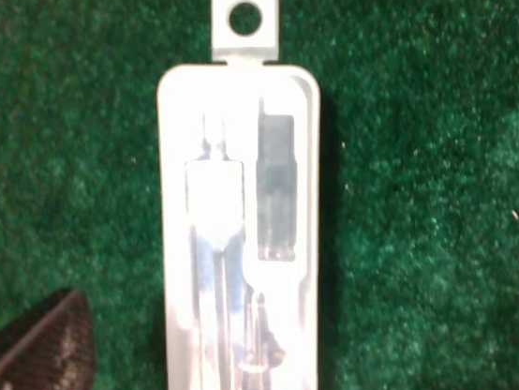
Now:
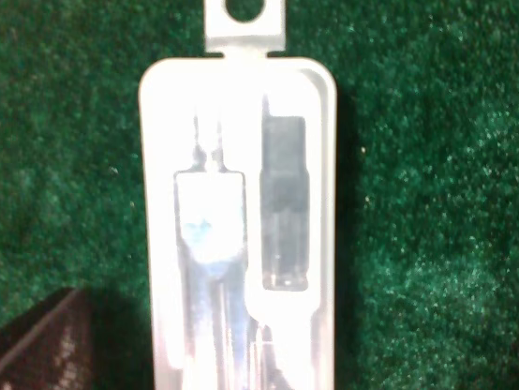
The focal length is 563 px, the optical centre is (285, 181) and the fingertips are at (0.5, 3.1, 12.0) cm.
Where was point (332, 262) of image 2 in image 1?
[316, 237]
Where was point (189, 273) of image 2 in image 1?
[196, 244]
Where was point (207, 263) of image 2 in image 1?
[211, 237]
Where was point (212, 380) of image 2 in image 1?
[214, 339]
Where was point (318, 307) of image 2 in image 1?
[303, 275]
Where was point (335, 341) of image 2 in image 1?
[318, 306]
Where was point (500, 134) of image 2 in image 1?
[457, 132]
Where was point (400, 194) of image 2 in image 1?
[374, 183]
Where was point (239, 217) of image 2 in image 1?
[238, 199]
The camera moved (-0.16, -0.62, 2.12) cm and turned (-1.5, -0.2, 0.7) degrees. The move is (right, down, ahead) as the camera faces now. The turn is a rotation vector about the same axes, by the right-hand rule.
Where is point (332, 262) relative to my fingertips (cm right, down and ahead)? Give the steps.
In image 1: (316, 237)
Lens distortion: small
With the camera's turn undone = (316, 237) rotated by (1.5, 0.2, -0.7) degrees = (318, 222)
Disparity in y = 222 - 262 = -40 px
Pixels from centre = 222 - 181 = 41 px
Depth = (focal length * move down - pixels from centre * move ahead) / disparity = (563 * (-0.62) - 41 * 2.12) / (-40) = (-349.06 - 86.92) / (-40) = -435.98 / (-40) = 10.9 cm
Right of the camera = (x - centre x) * depth / focal length = (332 - 285) * 10.9 / 563 = 0.9 cm
Down from the camera = (y - centre y) * depth / focal length = (262 - 181) * 10.9 / 563 = 1.6 cm
From the fingertips = (right, down, depth) - fingertips = (0.9, 1.6, 10.9) - (0.5, 3.1, 12.0) = (0.4, -1.5, -1.1) cm
Between the fingers? no
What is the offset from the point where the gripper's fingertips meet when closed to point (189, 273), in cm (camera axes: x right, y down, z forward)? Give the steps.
In image 1: (196, 244)
Lens distortion: small
With the camera's turn undone = (196, 244) rotated by (1.5, 0.2, -0.7) degrees = (199, 230)
Disparity in y = 230 - 273 = -43 px
Pixels from centre = 230 - 181 = 49 px
Depth = (focal length * move down - pixels from centre * move ahead) / disparity = (563 * (-0.62) - 49 * 2.12) / (-43) = (-349.06 - 103.88) / (-43) = -452.94 / (-43) = 10.5 cm
Right of the camera = (x - centre x) * depth / focal length = (189 - 285) * 10.5 / 563 = -1.8 cm
Down from the camera = (y - centre y) * depth / focal length = (273 - 181) * 10.5 / 563 = 1.7 cm
From the fingertips = (right, down, depth) - fingertips = (-1.8, 1.7, 10.5) - (0.5, 3.1, 12.0) = (-2.3, -1.4, -1.5) cm
Between the fingers? no
